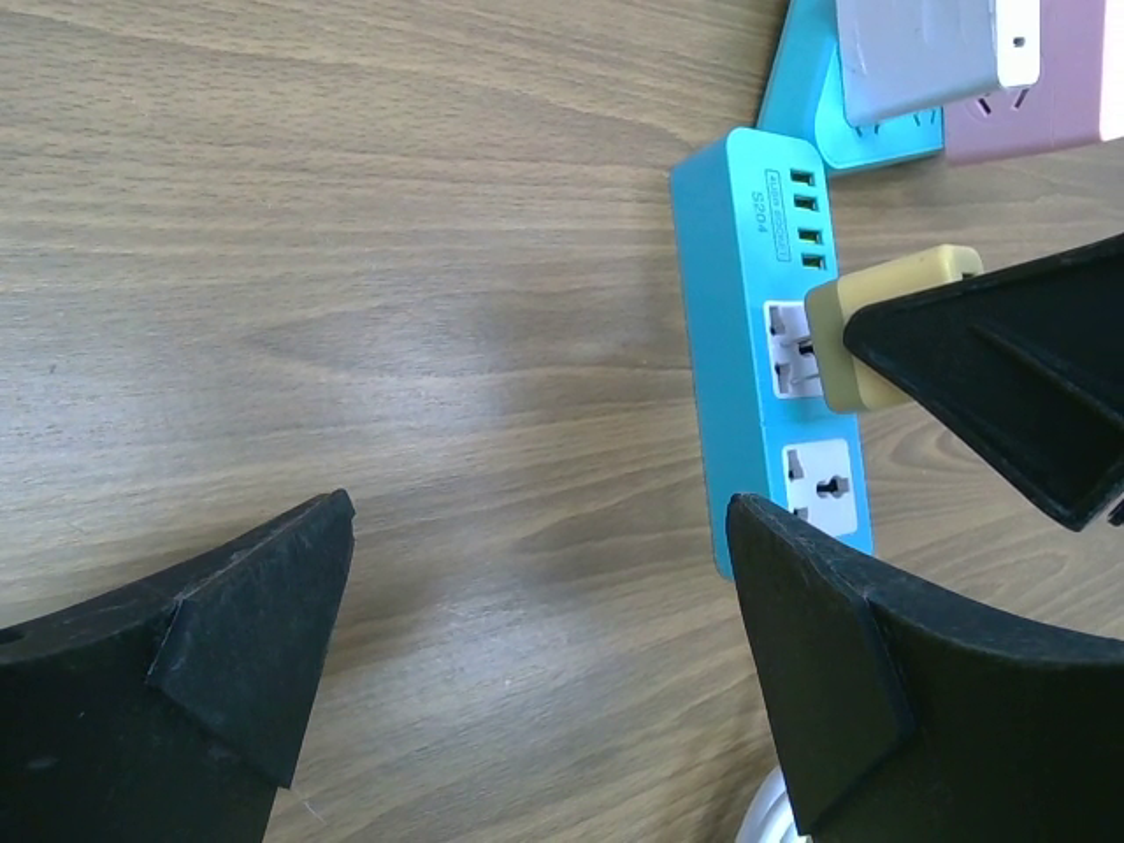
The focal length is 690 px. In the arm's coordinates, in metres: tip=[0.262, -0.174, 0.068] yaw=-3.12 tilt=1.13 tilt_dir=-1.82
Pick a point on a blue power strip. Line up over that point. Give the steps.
Blue power strip: at (750, 194)
Going straight down, the gripper lands at: (447, 517)
Error right in the picture: about 0.092 m
Error up in the picture: about 0.109 m
Picture right, in the arm's axes = (cos(yaw), sin(yaw)) = (cos(-3.12), sin(-3.12)) = (-1.000, -0.022)
Picture up, in the arm's axes = (-sin(yaw), cos(yaw)) = (0.022, -1.000)
Move = error right * picture right + error up * picture up = 0.092 * (-1.000, -0.022) + 0.109 * (0.022, -1.000) = (-0.090, -0.111) m
Goal = tip + move = (0.262, -0.174) + (-0.090, -0.111) = (0.172, -0.285) m
Length of the move = sqrt((-0.090)^2 + (-0.111)^2) = 0.143 m
Lined up already (within 0.02 m)? 0.143 >= 0.02, so no
